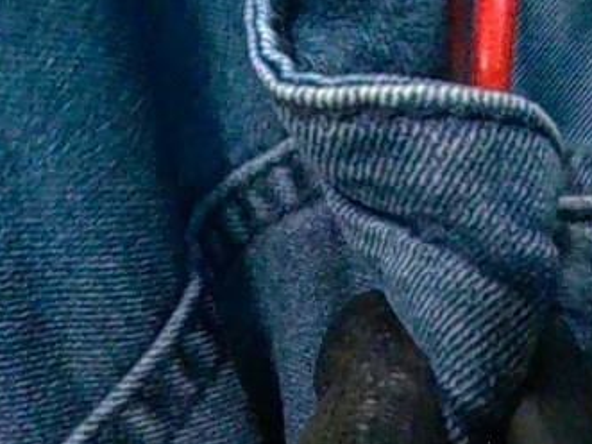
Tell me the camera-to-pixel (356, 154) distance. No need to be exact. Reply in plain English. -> Estimated at 7 cm.
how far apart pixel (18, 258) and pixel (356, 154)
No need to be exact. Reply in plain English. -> About 4 cm apart.
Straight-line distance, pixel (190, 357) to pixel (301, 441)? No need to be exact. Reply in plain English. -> It's about 4 cm.
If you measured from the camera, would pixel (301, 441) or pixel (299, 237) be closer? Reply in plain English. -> It looks like pixel (301, 441) is nearer.
